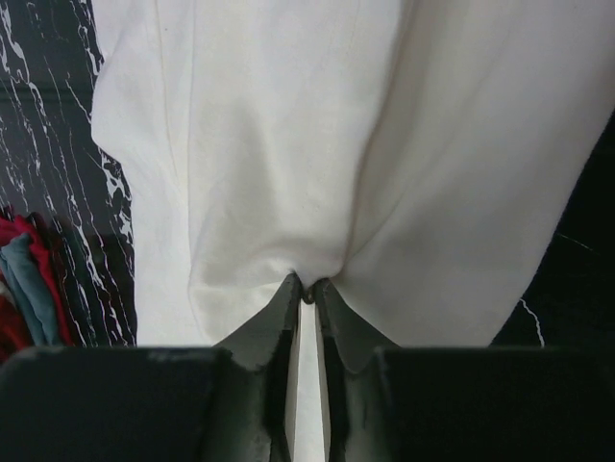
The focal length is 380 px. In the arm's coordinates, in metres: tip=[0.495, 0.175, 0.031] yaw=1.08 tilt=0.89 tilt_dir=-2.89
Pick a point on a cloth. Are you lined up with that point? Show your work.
Cloth: pixel (289, 144)
Going straight down, the gripper lands at: (313, 281)
Error right in the image ≈ -0.010 m
Error up in the image ≈ 0.053 m
Image right, in the arm's axes = (cos(yaw), sin(yaw)) = (cos(1.08), sin(1.08)) = (0.471, 0.882)
Image up, in the arm's axes = (-sin(yaw), cos(yaw)) = (-0.882, 0.471)
Move = error right × image right + error up × image up = -0.010 × (0.471, 0.882) + 0.053 × (-0.882, 0.471) = (-0.051, 0.016) m
New position = tip + move = (0.495, 0.175) + (-0.051, 0.016) = (0.444, 0.191) m
Length of the move = √((-0.051)² + 0.016²) = 0.053 m
Lined up (within 0.02 m)? 0.053 ≥ 0.02, so no
